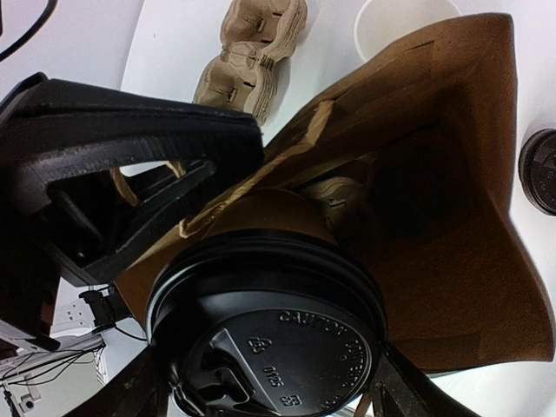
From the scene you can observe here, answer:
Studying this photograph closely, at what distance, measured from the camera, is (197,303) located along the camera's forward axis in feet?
0.252

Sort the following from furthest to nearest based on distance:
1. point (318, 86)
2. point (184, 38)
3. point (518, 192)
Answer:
point (184, 38) > point (318, 86) > point (518, 192)

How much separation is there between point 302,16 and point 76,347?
945mm

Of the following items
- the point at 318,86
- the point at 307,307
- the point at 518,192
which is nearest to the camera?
the point at 307,307

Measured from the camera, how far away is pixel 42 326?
7.3cm

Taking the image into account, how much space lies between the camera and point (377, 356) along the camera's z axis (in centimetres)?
8.2

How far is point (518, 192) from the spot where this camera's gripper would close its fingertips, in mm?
325

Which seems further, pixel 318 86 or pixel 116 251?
pixel 318 86

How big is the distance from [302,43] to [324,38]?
32 mm

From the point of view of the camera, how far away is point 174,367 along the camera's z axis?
0.081 metres

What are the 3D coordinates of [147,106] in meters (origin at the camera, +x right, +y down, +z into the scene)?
(-0.034, -0.028, 0.074)

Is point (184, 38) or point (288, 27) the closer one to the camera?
point (288, 27)

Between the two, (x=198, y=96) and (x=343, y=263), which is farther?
(x=198, y=96)

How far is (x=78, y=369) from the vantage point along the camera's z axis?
0.736 metres

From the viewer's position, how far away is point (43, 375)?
607 millimetres

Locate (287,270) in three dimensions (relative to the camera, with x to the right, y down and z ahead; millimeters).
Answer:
(4, 17, 80)

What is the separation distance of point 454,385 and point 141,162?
0.436 m

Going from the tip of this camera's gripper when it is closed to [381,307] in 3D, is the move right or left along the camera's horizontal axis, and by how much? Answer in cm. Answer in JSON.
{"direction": "right", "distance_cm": 3.6}

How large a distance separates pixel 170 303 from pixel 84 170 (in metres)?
0.044

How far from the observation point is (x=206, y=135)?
0.078 metres

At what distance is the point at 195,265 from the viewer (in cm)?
8.3

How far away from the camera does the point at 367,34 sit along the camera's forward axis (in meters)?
0.202

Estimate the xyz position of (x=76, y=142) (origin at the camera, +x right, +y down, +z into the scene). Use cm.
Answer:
(-4.8, -1.6, 6.1)

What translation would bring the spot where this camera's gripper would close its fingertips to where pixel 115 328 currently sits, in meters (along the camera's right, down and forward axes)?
(-0.431, 0.277, 0.608)

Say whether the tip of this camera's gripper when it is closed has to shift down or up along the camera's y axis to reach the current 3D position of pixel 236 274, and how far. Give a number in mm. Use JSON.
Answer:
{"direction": "up", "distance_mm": 35}

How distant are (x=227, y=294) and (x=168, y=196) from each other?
0.127 ft
